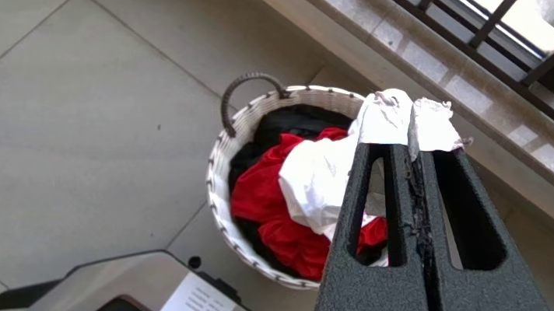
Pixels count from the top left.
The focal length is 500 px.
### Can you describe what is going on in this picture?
A dark gripper with white material on its fingertips is held above a basket of red, white and black fabric. The basket stands on a grey tiled floor beside a ledge with dark railings. Part of a grey device with a white label shows at the bottom.

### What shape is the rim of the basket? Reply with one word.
Round

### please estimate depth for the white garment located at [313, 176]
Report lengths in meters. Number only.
0.671

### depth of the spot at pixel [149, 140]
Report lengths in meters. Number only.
1.041

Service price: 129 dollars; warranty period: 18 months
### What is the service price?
129 dollars

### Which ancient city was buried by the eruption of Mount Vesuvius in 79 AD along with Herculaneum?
Pompeii

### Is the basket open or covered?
The basket is open at the top.

